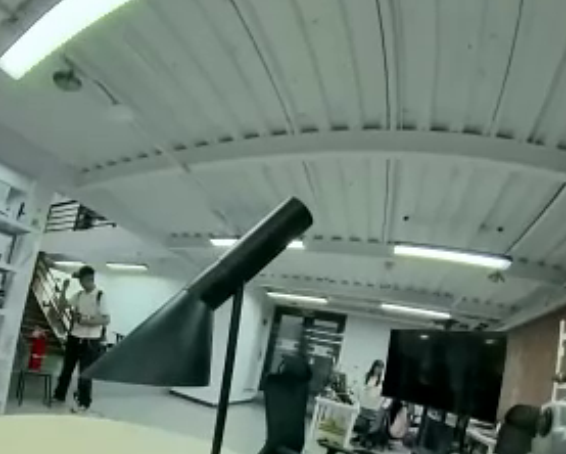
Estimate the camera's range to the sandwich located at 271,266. No sandwich in this image.
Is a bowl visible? No.
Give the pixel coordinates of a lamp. 162,340
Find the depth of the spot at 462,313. Approximately 5.23 metres.
